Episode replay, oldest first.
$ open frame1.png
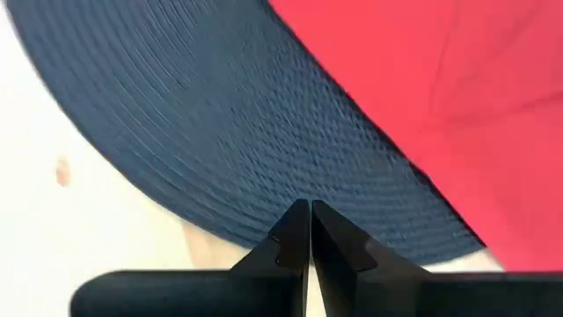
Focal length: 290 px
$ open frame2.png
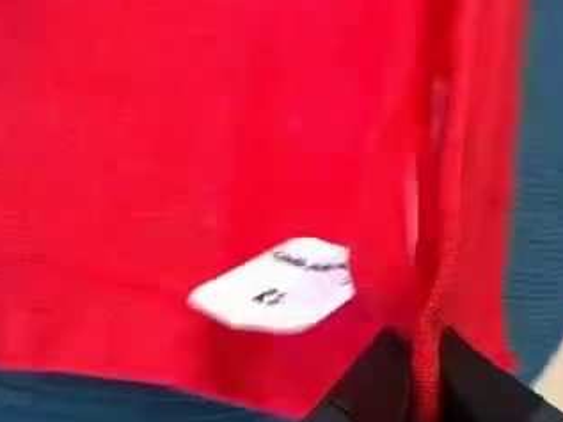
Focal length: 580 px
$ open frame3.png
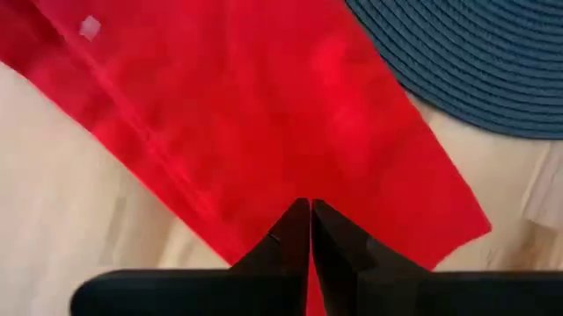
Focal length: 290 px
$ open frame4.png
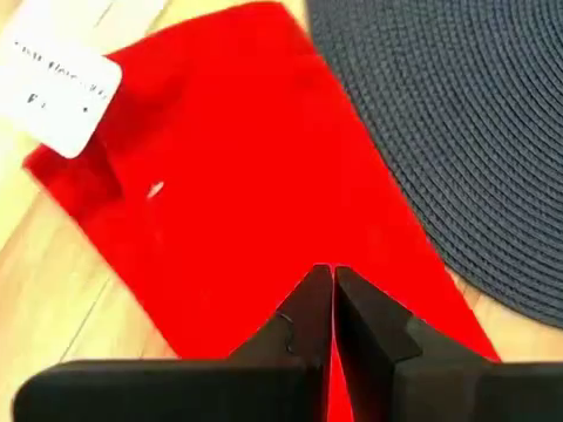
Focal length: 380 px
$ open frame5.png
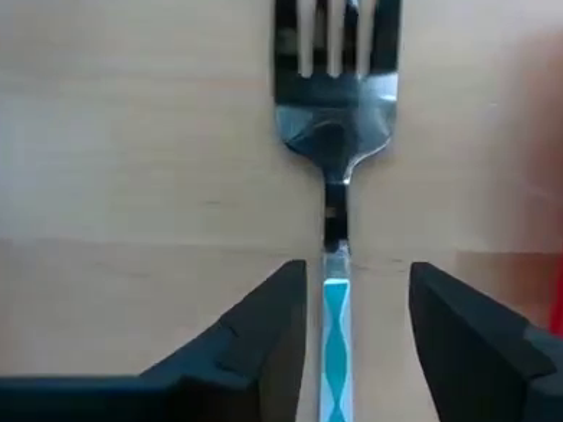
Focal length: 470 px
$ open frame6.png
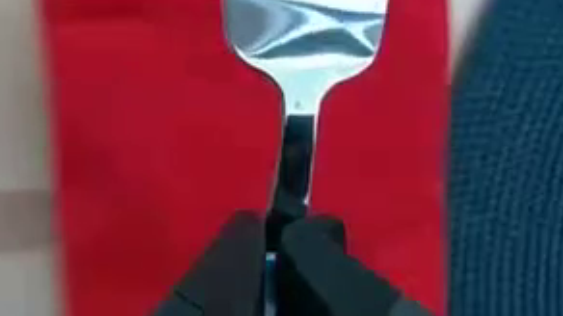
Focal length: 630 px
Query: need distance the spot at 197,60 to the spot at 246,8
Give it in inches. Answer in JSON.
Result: {"result_in": 2.0}
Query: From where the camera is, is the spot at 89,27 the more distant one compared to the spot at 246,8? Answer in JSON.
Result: {"result": true}
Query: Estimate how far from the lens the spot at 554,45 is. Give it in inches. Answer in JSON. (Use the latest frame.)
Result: {"result_in": 8.5}
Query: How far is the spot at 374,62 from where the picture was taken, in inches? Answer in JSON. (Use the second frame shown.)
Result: {"result_in": 7.0}
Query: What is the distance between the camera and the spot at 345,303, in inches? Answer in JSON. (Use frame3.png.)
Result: {"result_in": 2.5}
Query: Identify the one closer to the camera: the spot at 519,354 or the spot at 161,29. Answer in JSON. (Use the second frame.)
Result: {"result": "spot at 161,29"}
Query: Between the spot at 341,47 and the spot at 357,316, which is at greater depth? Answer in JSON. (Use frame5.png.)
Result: {"result": "spot at 357,316"}
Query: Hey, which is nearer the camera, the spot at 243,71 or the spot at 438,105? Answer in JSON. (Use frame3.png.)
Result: {"result": "spot at 243,71"}
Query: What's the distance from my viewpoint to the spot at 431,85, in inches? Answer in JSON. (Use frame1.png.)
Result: {"result_in": 6.2}
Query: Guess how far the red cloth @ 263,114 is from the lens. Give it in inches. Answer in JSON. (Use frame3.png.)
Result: {"result_in": 5.1}
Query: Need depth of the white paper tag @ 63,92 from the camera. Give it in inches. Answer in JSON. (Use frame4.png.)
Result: {"result_in": 6.2}
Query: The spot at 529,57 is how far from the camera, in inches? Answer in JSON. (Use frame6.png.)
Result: {"result_in": 8.4}
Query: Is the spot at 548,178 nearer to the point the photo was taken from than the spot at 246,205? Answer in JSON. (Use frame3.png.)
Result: {"result": false}
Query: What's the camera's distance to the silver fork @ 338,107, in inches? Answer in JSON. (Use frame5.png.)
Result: {"result_in": 4.1}
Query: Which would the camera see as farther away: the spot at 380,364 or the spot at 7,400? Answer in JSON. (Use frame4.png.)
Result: {"result": "spot at 7,400"}
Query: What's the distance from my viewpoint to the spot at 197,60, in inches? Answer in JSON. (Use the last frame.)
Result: {"result_in": 6.4}
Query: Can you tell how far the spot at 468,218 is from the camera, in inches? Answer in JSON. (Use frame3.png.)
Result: {"result_in": 6.0}
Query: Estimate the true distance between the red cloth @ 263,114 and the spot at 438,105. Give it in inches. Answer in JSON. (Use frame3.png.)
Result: {"result_in": 3.7}
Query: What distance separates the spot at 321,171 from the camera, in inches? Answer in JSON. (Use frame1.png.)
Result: {"result_in": 5.7}
